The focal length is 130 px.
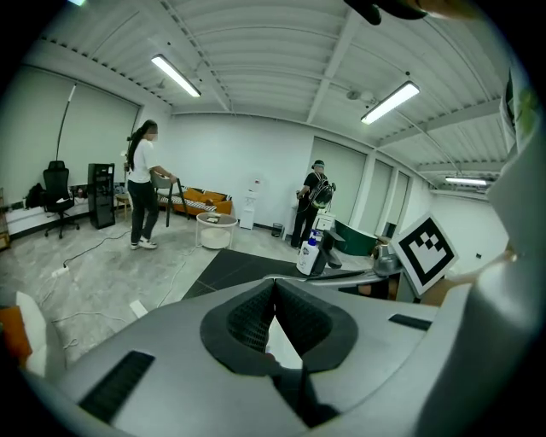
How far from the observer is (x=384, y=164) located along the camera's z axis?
10.169ft

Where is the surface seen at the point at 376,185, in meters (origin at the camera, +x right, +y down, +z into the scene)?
(3.092, -0.949, 3.236)

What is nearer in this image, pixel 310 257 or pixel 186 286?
pixel 310 257

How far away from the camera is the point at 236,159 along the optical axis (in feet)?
9.893

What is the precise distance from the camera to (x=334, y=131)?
2.683 metres

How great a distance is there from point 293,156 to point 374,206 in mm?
2863

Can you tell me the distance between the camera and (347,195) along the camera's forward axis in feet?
10.830

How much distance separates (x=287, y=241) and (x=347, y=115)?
3177 mm

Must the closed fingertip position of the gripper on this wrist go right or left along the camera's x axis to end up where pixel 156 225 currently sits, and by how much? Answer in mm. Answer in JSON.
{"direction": "left", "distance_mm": 2237}

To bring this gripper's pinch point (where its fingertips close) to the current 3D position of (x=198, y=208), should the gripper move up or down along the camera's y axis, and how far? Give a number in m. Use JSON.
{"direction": "up", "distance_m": 0.243}

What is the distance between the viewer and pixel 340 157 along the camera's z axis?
3.069m

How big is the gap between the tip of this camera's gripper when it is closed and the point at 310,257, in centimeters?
38.7

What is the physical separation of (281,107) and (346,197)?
2.868m

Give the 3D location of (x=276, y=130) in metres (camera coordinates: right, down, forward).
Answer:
(0.080, -2.167, 2.867)

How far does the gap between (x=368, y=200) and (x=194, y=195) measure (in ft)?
15.689

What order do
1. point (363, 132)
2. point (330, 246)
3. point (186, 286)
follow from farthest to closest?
point (363, 132) → point (186, 286) → point (330, 246)

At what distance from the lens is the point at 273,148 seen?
295.8 centimetres

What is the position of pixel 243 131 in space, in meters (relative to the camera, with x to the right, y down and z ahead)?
(-0.756, -2.151, 2.874)

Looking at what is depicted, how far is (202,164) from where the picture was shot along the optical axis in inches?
119.29

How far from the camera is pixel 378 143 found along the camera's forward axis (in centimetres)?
270.1

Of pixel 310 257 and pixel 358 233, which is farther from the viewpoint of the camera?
pixel 358 233

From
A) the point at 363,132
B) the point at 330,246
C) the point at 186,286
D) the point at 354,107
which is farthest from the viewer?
the point at 363,132

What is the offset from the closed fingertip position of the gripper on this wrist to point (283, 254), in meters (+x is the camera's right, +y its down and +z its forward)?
(0.175, 0.634, 2.196)

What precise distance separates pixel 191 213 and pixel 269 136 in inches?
103.12

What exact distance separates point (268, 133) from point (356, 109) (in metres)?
2.048

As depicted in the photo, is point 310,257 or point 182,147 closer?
point 310,257

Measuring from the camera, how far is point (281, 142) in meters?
2.928
